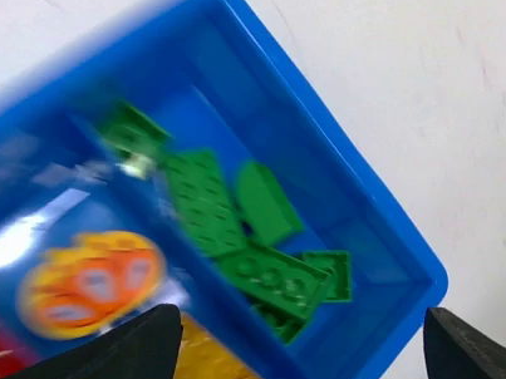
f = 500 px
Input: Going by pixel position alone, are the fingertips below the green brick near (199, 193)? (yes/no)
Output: Yes.
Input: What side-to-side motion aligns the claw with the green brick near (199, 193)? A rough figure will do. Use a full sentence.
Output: The horizontal offset in the image from the tool tip to the green brick near (199, 193) is 6 centimetres to the left.
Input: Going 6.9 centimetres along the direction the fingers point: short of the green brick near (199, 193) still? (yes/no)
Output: yes
